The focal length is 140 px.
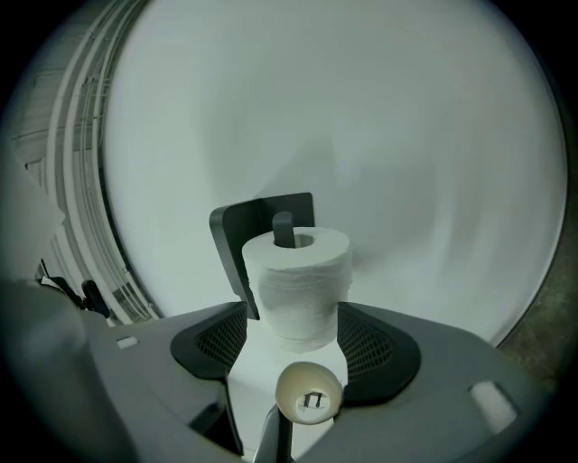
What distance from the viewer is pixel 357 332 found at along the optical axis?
6.2 cm

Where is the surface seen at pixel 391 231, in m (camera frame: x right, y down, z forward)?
(0.133, -0.002, 0.155)

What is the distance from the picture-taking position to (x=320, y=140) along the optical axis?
129 millimetres

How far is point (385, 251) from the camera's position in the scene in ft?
0.56

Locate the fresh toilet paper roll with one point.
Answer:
(297,270)

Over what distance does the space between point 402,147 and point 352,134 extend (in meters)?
0.06

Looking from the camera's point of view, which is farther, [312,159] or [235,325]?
[312,159]

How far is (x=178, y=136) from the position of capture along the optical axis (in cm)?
14.5

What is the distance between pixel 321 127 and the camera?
12.2 cm

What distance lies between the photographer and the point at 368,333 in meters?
0.05

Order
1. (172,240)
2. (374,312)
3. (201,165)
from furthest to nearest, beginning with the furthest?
(172,240) → (201,165) → (374,312)

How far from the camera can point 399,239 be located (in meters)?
0.16

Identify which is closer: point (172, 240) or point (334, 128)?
point (334, 128)

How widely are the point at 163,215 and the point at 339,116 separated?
1.109ft

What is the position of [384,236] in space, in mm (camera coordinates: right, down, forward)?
(126, 6, 161)

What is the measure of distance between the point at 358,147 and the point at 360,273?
17.3 centimetres

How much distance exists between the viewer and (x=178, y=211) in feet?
0.68

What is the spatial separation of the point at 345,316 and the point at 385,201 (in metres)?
0.14
